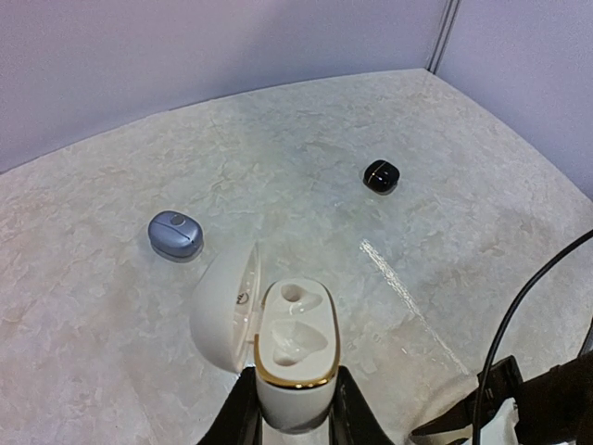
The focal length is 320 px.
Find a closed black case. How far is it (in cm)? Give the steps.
Pixel: (382, 174)
Edge pixels: (366, 169), (397, 185)
Size in the image = √((397 − 366)² + (185 − 169)²) = 35 px
True size ≈ 5.0 cm
Distance from the camera = focal length × true size ÷ size in the image = 320 × 5.0 ÷ 35 = 45.7 cm
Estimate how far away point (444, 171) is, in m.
0.490
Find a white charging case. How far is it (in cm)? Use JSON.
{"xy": [295, 338], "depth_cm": 7.7}
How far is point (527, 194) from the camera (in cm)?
49.0
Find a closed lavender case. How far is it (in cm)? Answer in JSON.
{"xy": [176, 234], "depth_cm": 31.7}
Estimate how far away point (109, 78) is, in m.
0.423
